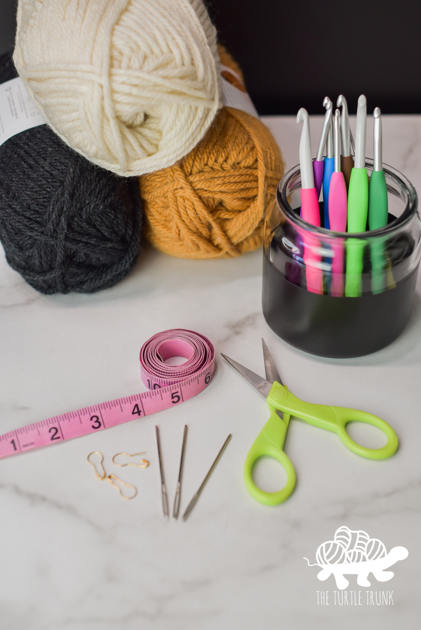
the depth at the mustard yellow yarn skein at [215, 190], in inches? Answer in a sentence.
Looking through the camera, the mustard yellow yarn skein at [215, 190] is about 21.9 in away.
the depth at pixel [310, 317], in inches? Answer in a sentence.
Looking through the camera, pixel [310, 317] is about 20.5 in away.
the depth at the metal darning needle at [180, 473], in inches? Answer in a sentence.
Looking through the camera, the metal darning needle at [180, 473] is about 18.9 in away.
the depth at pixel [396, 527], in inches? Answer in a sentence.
Looking through the camera, pixel [396, 527] is about 18.0 in away.
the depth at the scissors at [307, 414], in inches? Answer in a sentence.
Looking through the camera, the scissors at [307, 414] is about 19.4 in away.
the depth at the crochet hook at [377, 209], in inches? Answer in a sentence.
Looking through the camera, the crochet hook at [377, 209] is about 19.7 in away.
